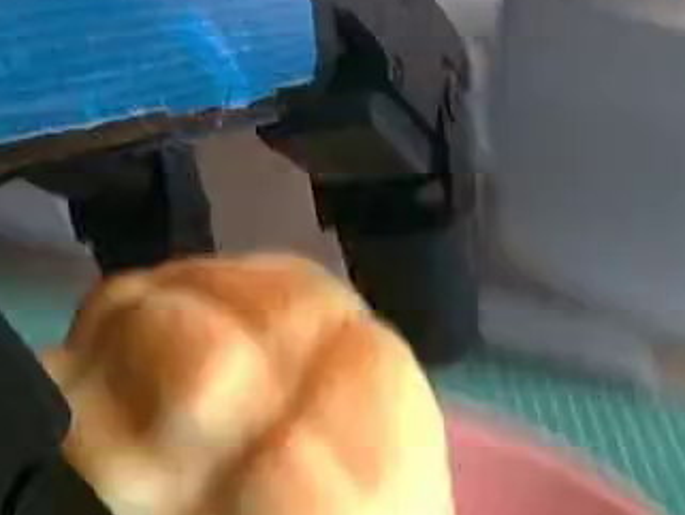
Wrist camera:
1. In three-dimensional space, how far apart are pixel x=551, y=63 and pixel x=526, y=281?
That's roughly 292 millimetres.
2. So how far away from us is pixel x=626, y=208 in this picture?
986 millimetres.
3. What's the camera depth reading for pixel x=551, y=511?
Around 264 millimetres.
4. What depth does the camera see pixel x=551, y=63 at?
Looks like 897 millimetres.
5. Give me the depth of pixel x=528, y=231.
Its depth is about 1023 millimetres.
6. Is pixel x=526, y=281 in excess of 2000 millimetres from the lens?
no
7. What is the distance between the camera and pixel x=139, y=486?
Around 110 millimetres.
